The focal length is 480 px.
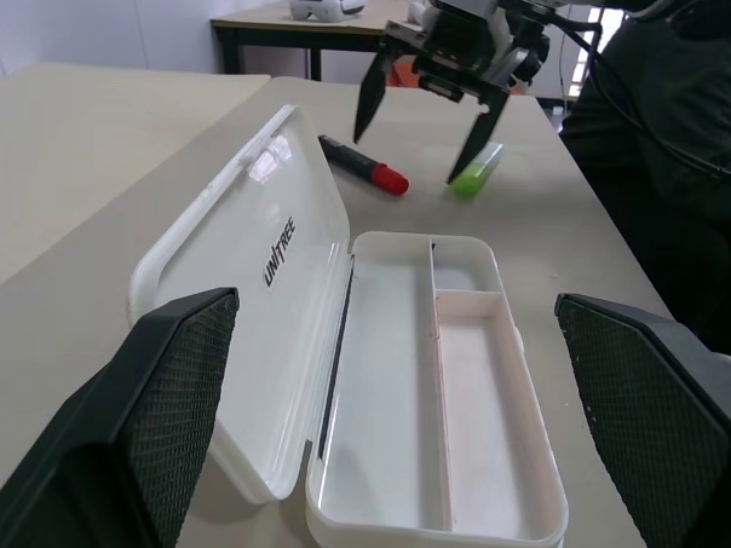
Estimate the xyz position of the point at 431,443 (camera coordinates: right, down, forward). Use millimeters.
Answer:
(27, 70, 196)

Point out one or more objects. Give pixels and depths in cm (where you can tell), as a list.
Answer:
- red marker (366,167): 41.6 cm
- headset (329,0)

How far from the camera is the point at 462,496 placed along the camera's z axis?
17.8 cm

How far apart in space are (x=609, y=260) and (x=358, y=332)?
0.185 meters

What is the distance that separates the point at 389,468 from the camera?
0.186 m

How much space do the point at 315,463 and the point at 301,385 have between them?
3.7cm

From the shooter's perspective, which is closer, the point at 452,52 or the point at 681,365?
the point at 681,365

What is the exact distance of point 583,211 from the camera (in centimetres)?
38.5

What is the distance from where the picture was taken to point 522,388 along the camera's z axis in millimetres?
207

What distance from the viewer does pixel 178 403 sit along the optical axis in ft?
0.231

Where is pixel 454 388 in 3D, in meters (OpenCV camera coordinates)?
(0.041, 0.053, 0.221)

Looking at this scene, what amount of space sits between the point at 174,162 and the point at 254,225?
303 mm

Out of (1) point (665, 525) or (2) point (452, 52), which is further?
(2) point (452, 52)

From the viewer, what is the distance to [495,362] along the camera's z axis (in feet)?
0.771

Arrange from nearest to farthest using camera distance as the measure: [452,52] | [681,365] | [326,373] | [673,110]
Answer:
[681,365] → [326,373] → [452,52] → [673,110]

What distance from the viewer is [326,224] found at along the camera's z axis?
0.279 metres

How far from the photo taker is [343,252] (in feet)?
0.954

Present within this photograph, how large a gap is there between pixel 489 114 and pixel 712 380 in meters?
0.278
